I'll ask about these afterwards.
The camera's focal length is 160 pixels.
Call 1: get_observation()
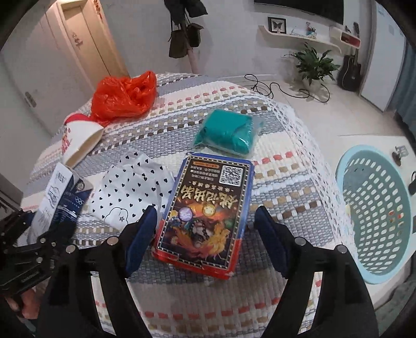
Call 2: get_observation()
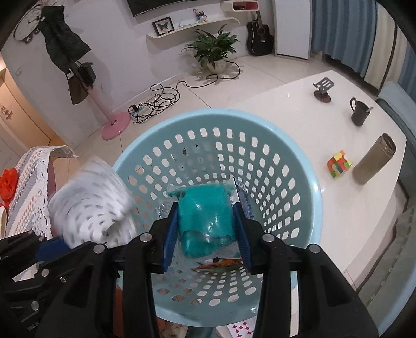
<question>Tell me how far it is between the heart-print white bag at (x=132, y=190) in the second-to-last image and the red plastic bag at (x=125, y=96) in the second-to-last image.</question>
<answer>They're about 13.0 centimetres apart.</answer>
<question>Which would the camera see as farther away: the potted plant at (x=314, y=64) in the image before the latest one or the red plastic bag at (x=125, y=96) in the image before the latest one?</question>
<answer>Farther: the potted plant</answer>
